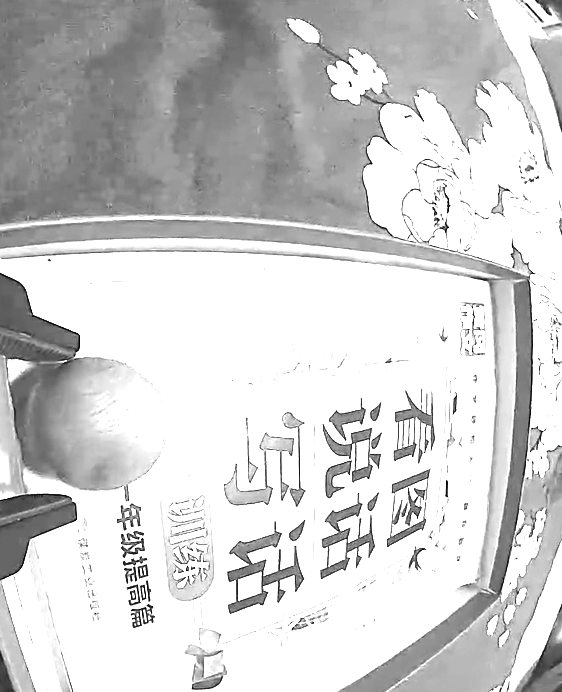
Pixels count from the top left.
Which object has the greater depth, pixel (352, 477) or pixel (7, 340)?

Pixel (352, 477).

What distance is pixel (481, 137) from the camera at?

About 0.297 m.

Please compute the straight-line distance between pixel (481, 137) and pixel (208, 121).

About 0.231 m.

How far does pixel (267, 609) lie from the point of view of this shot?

About 0.181 m.

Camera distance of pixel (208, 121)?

About 0.167 m.

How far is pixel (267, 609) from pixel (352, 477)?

About 0.072 m.

